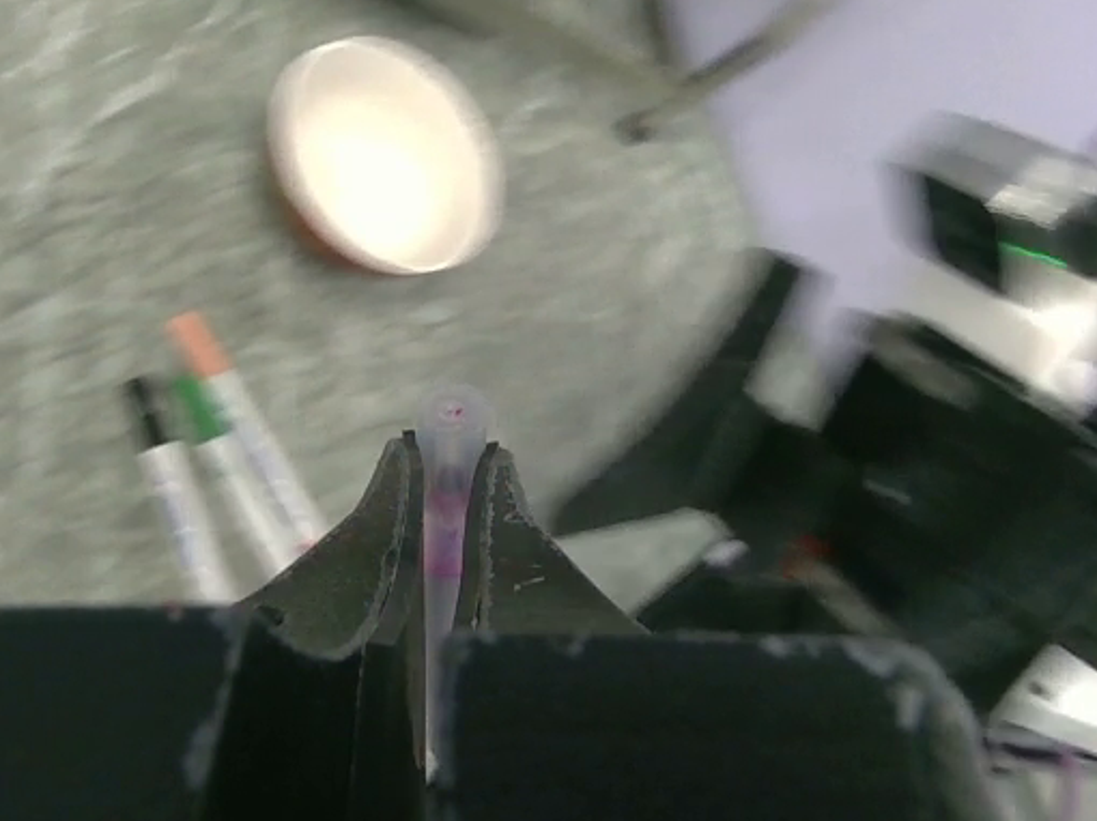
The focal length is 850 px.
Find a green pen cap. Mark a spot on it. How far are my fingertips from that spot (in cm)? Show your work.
Where the fingertips would meet: pixel (462, 465), depth ≈ 14.9 cm
Green pen cap: pixel (190, 392), depth ≈ 36.4 cm
Ahead = object depth − fingertip depth = 36.4 − 14.9 = 21.5 cm
Right of the fingertips ≈ -12.6 cm
Down from the fingertips ≈ -0.6 cm
Total distance = √(ahead² + right² + down²) = √(21.5² + (-12.6)² + (-0.6)²) = 24.9 cm
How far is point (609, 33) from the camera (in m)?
0.622
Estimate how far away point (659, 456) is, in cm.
27.9
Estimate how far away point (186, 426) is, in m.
0.362
